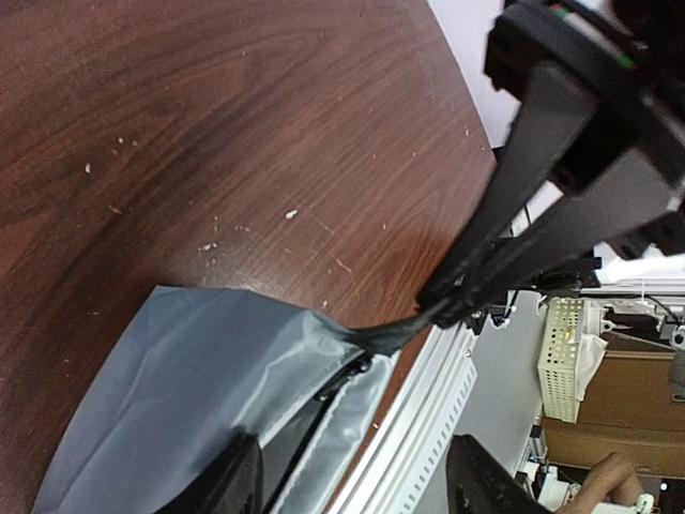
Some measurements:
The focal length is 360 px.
### Can you tell me which is farther away, the spot at pixel x=578, y=301 or the spot at pixel x=290, y=350?
Options: the spot at pixel x=290, y=350 | the spot at pixel x=578, y=301
the spot at pixel x=578, y=301

### Not the pixel distance, the real one: how far is the spot at pixel x=290, y=350 from the spot at pixel x=578, y=301?
Options: 75 cm | 19 cm | 10 cm | 38 cm
75 cm

### Please verify whether the lens is less than 20 cm from the spot at pixel x=113, y=328.
Options: Yes | No
Yes

### Not the pixel distance, the real one: how far is the spot at pixel x=108, y=229 from the spot at pixel x=359, y=261?
Options: 18 cm | 10 cm
18 cm

